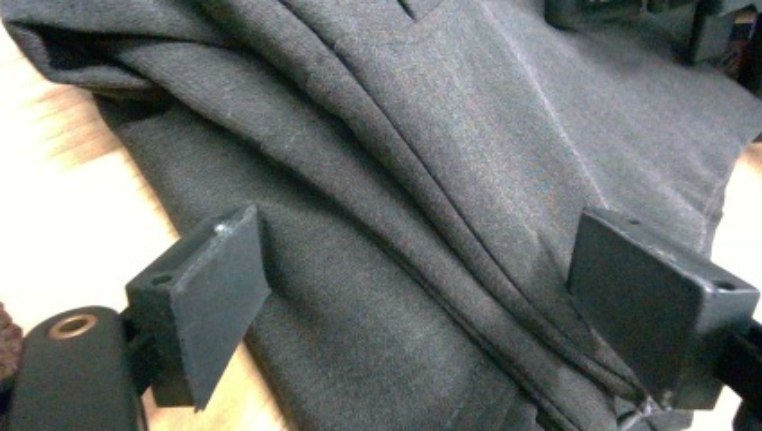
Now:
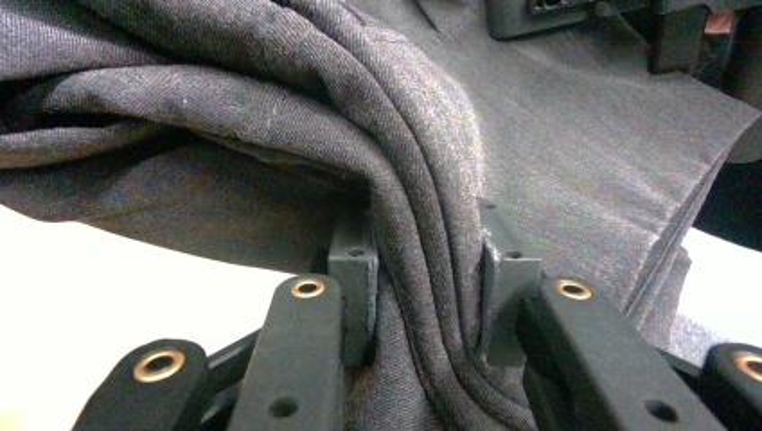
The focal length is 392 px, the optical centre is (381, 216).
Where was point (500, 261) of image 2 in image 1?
moved
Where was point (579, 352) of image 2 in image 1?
on the gripper
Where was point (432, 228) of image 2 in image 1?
moved
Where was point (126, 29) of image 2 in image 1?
moved
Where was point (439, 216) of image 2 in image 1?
moved
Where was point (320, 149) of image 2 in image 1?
moved
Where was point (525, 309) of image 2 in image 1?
on the gripper
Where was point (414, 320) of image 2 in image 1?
moved
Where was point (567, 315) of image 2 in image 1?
moved
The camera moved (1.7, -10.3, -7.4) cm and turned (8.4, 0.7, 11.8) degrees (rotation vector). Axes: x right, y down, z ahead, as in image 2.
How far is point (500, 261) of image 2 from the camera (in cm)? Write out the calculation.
Same point in image 1: it moved, so can't triangulate
Depth by eye: about 7.5 cm
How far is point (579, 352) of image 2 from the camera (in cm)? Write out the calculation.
Same point in image 1: it moves with the camera, so can't triangulate
Depth by eye: about 5.7 cm
